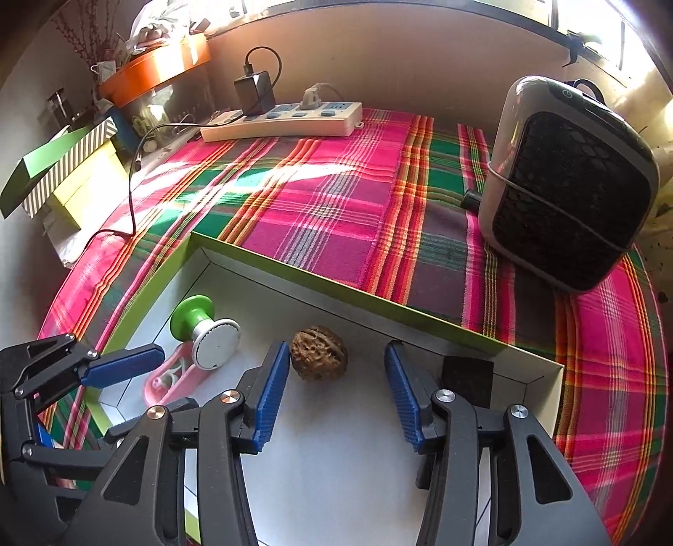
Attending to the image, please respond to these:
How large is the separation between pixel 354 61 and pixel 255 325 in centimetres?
44.1

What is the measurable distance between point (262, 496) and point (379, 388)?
8.8cm

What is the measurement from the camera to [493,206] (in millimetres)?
138

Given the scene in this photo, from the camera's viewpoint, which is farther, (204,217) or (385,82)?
(385,82)

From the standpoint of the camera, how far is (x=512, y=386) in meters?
0.112

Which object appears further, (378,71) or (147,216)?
(378,71)

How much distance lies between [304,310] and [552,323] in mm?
171

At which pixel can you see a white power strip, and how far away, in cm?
(286, 120), 28.6 cm

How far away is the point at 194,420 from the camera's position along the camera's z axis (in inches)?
2.61

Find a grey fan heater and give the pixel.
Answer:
(568, 185)

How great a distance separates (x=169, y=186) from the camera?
10.93 inches

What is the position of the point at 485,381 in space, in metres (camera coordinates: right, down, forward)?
(0.071, 0.047, 0.100)

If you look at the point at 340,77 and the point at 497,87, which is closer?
the point at 497,87

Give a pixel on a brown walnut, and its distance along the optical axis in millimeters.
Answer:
(320, 353), 119 millimeters

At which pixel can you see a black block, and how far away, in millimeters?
[467, 374], 103 millimeters

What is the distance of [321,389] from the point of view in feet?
0.422

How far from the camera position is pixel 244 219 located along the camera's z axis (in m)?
0.212

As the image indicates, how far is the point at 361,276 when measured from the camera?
167mm

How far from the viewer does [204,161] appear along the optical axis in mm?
302

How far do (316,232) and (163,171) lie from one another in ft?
1.028

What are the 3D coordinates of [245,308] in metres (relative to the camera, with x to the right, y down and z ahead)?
(-0.058, 0.018, 0.161)
